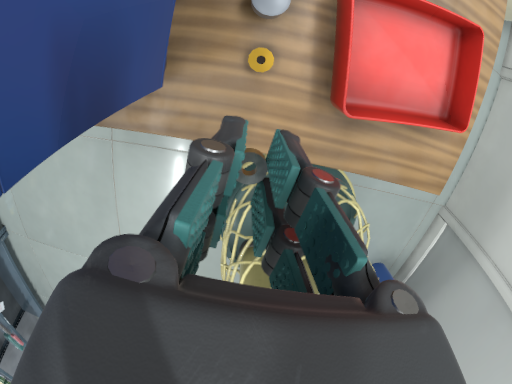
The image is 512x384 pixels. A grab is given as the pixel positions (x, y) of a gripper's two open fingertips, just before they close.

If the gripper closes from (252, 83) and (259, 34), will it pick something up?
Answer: Yes

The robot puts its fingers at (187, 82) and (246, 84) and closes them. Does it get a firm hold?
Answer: No

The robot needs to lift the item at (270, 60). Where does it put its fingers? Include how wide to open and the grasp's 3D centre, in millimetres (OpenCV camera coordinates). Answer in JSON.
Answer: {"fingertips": [[246, 78], [274, 41]], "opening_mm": 47, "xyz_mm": [4, -129, 225]}

